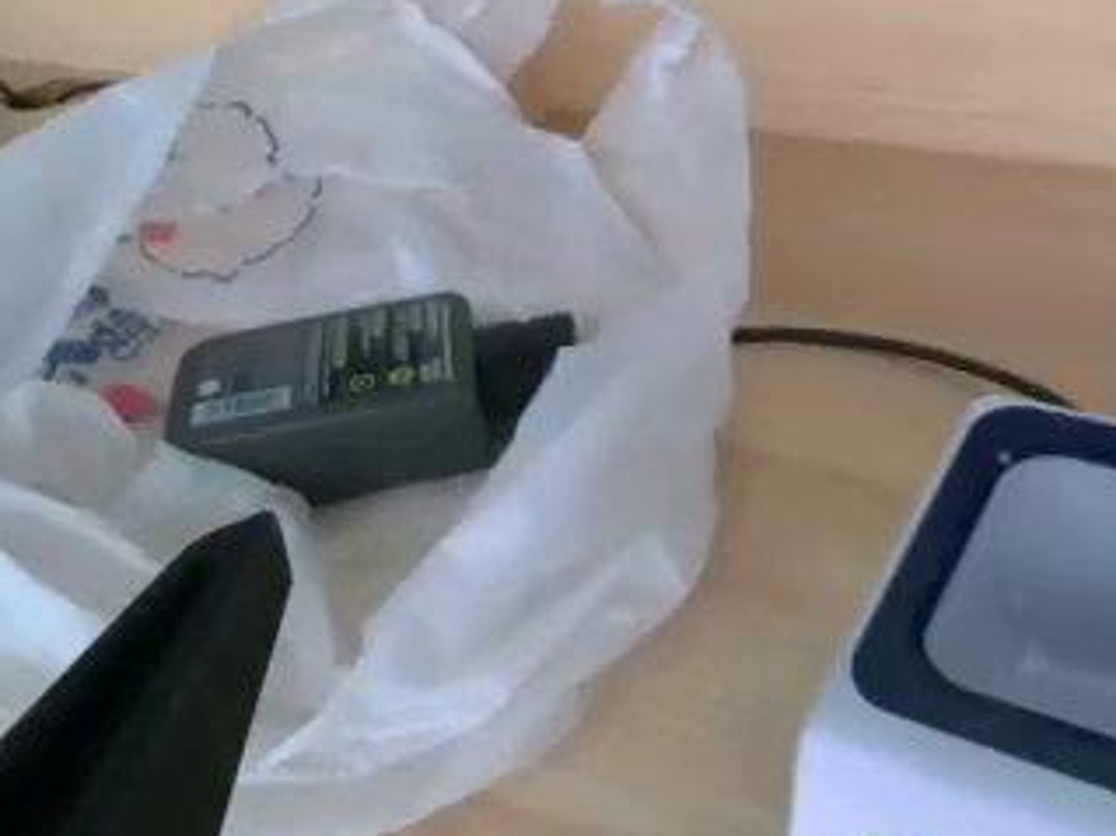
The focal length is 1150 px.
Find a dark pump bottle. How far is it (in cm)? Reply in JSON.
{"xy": [365, 400], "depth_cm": 35.4}
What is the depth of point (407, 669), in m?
0.275
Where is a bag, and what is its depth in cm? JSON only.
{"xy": [320, 173], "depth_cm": 42.4}
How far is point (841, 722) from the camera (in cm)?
22.6
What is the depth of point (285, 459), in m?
0.361
